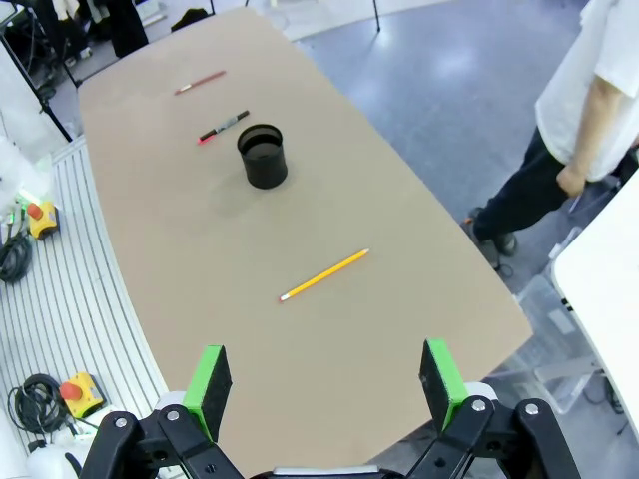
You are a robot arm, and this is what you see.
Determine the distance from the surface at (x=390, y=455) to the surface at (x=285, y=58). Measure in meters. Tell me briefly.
Best guess: 1.500 m.
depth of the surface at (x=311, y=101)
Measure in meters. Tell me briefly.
Roughly 0.775 m from the viewpoint.
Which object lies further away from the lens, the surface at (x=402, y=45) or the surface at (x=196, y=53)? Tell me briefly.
It would be the surface at (x=402, y=45).
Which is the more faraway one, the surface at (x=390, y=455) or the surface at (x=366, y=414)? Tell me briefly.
It's the surface at (x=390, y=455).
